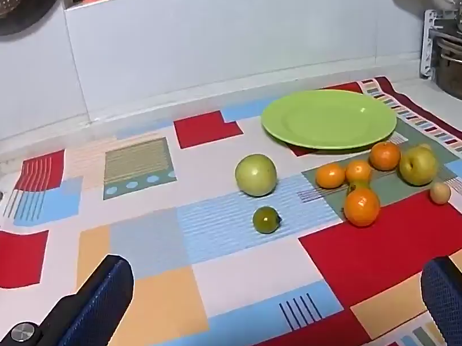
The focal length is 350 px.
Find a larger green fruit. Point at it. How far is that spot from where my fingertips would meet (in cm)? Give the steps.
Where the fingertips would meet: pixel (276, 249), depth ≈ 13.1 cm
Larger green fruit: pixel (257, 176), depth ≈ 40.5 cm
Forward = object depth − fingertip depth = 40.5 − 13.1 = 27.4 cm
Right of the fingertips ≈ -2.3 cm
Down from the fingertips ≈ -1.4 cm
Distance = √(forward² + right² + down²) = √(27.4² + (-2.3)² + (-1.4)²) = 27.5 cm
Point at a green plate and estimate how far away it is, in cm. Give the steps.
Pixel: (330, 118)
Edges: (261, 119), (395, 119)
Apparent span = 395 − 261 = 134 px
Physical span ≈ 22.1 cm
Depth = focal length × physical span / apparent span = 350 × 22.1 / 134 = 57.7 cm
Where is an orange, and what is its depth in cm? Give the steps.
Pixel: (361, 205)
Edges: (353, 223), (370, 189)
Apparent span = √((370 − 353)² + (223 − 189)²) = 38 px
Physical span ≈ 4.1 cm
Depth = focal length × physical span / apparent span = 350 × 4.1 / 38 = 37.8 cm
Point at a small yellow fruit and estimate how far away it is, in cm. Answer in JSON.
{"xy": [440, 192], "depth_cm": 37.9}
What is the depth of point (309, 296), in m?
0.298
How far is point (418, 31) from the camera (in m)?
0.735
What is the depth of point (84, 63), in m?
0.511
